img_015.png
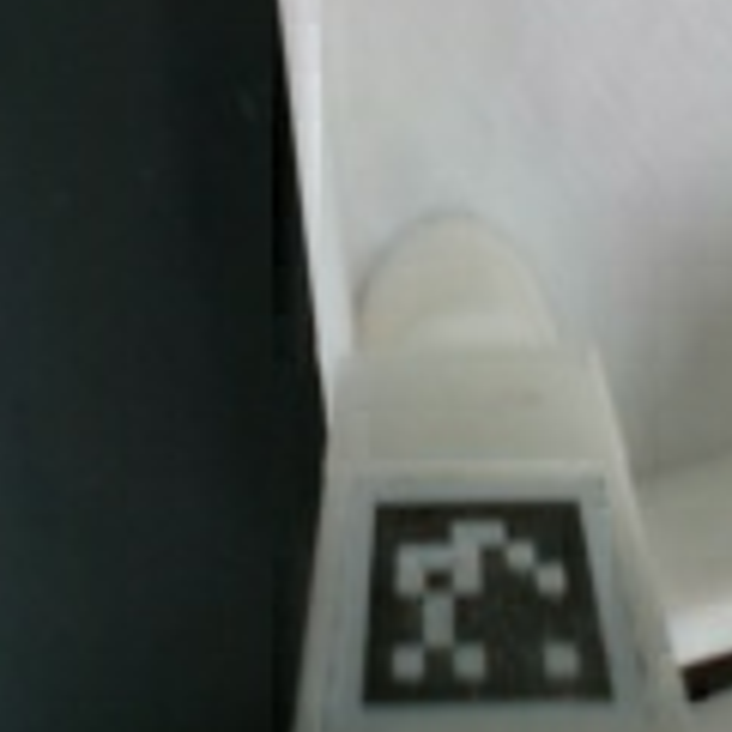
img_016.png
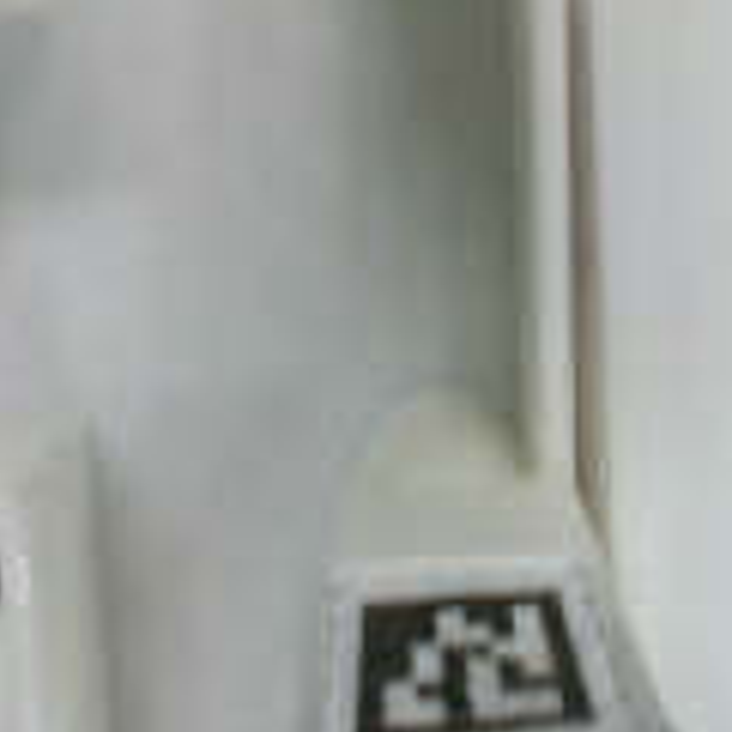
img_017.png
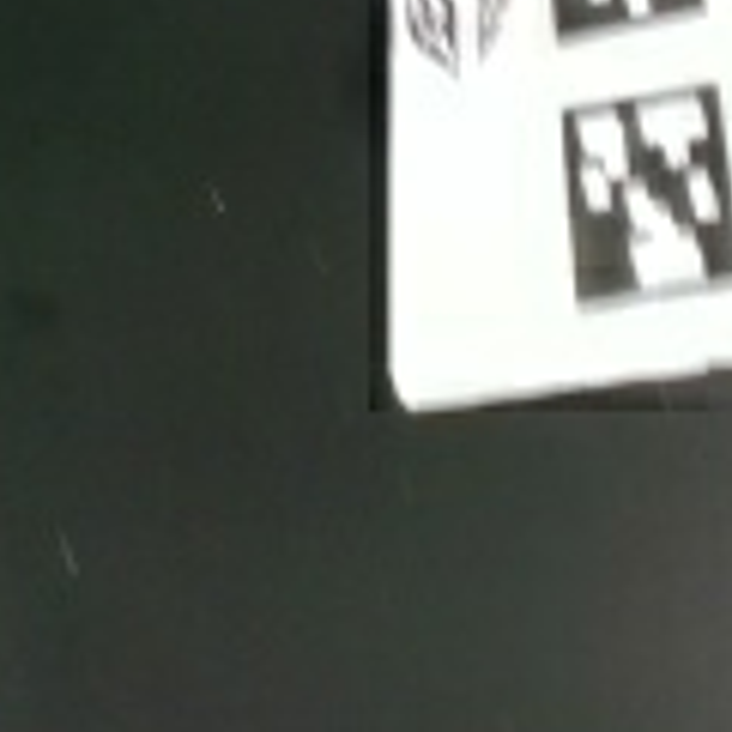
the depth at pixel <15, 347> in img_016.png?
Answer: 14.5 centimeters
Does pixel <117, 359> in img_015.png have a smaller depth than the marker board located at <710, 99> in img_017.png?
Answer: yes
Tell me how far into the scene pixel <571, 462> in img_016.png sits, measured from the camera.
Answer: 11.9 centimeters
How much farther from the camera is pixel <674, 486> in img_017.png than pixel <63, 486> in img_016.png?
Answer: 11.0 centimeters
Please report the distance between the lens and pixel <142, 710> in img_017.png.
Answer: 24.9 centimeters
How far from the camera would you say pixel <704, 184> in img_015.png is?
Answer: 13.9 centimeters
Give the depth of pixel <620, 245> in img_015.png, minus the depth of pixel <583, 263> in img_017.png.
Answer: -13.3 centimeters
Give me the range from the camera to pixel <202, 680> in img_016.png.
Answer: 15.0 centimeters
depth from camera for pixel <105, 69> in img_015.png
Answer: 13.5 centimeters
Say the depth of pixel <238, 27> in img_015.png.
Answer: 13.4 centimeters
